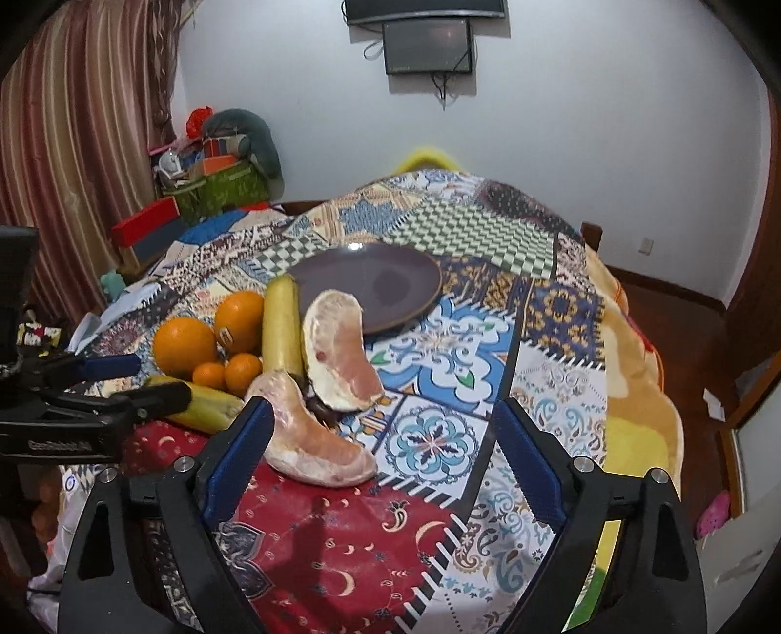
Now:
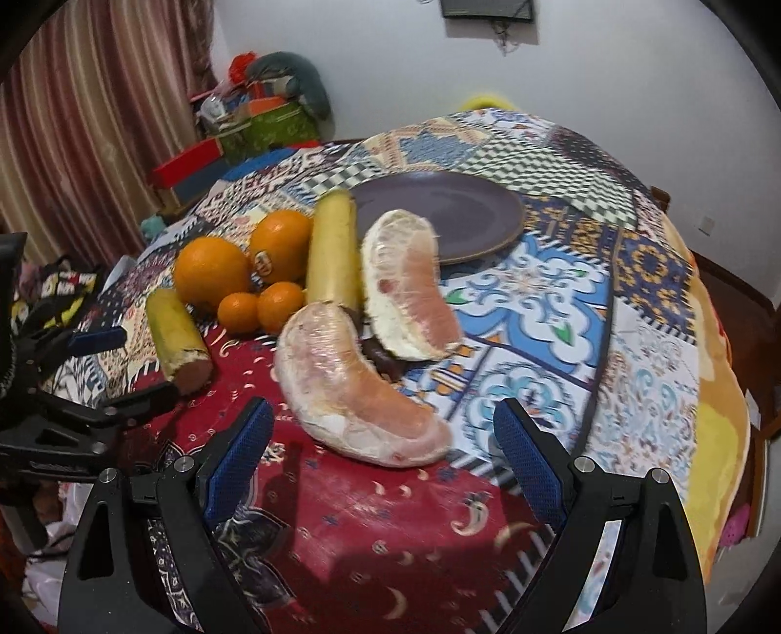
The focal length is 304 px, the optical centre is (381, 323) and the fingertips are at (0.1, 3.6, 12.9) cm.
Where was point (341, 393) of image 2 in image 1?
[294, 436]
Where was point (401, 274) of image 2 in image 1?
[334, 345]
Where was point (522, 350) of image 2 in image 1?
[430, 397]
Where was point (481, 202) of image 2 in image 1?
[404, 272]
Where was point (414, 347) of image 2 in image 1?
[346, 401]
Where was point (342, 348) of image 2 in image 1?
[292, 404]
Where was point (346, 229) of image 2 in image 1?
[291, 310]
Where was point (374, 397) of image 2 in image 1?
[318, 438]
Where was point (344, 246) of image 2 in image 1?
[290, 324]
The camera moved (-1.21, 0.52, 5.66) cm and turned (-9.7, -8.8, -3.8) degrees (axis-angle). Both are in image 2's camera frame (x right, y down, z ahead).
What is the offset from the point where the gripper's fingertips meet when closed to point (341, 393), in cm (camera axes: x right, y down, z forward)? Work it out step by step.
In image 1: (294, 436)
Lens distortion: too large to triangulate
Estimated depth: about 13.4 cm
Right of the camera = (x - centre x) * depth / focal length = (341 - 381) * 13.4 / 304 = -1.8 cm
Down from the camera = (y - centre y) * depth / focal length = (393 - 323) * 13.4 / 304 = 3.1 cm
From the fingertips = (right, down, depth) - fingertips = (-1.8, 3.1, 13.4) - (0.1, 3.6, 12.9) = (-1.9, -0.5, 0.5) cm
Between the fingers? maybe
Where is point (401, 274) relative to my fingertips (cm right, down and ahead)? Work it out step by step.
In image 1: (334, 345)
Lens distortion: small
With the camera's turn undone = (334, 345) rotated by (9.7, 8.8, 3.8) degrees = (381, 292)
Shift in x = 381 - 401 = -20 px
Pixels from centre = 381 - 381 = 0 px
Depth = (focal length * move right - pixels from centre * move ahead) / shift = (304 * (-1.21) - 0 * 5.66) / (-20) = (-367.84 - 0) / (-20) = -367.84 / (-20) = 18.4 cm
Right of the camera = (x - centre x) * depth / focal length = (401 - 381) * 18.4 / 304 = 1.2 cm
Down from the camera = (y - centre y) * depth / focal length = (274 - 323) * 18.4 / 304 = -3.0 cm
From the fingertips = (right, down, depth) - fingertips = (1.2, -3.0, 18.4) - (0.1, 3.6, 12.9) = (1.1, -6.6, 5.5) cm
Between the fingers? no
